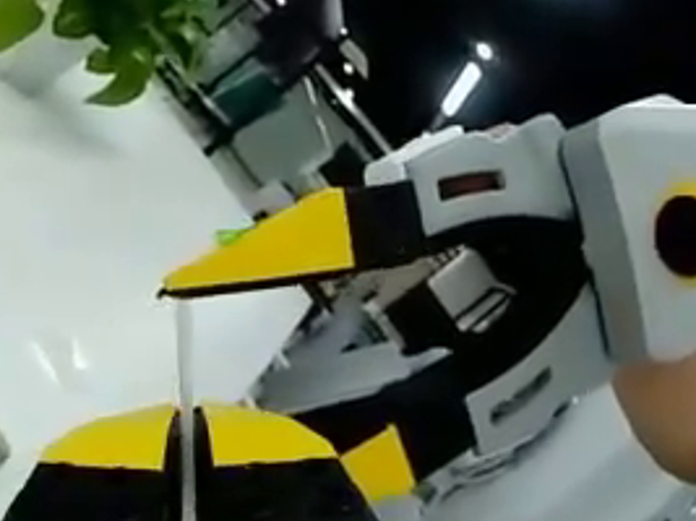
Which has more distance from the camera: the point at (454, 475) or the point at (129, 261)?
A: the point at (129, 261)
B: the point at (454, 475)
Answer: B
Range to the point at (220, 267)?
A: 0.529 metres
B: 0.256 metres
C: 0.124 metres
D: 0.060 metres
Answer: C
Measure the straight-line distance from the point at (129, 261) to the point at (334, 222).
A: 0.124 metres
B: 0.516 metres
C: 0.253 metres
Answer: B
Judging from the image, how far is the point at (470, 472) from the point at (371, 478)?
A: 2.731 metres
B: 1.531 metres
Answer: A
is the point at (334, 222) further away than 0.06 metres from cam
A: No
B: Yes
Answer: B
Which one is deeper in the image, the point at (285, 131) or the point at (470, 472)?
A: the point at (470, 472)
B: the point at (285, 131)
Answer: B
